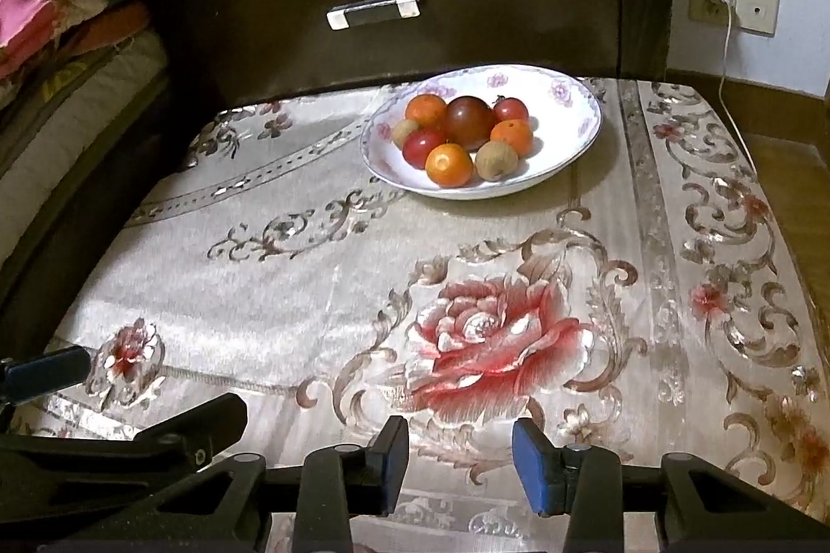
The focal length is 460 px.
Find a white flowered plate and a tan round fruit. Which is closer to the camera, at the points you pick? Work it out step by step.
White flowered plate: at (563, 109), depth ≈ 33.6 cm
Tan round fruit: at (497, 159), depth ≈ 29.3 cm
Depths: 29.3 < 33.6
Closer: tan round fruit
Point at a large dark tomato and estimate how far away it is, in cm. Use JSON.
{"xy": [470, 120], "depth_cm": 31.4}
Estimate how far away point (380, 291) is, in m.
0.279
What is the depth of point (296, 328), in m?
0.272
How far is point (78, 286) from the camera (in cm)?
33.2
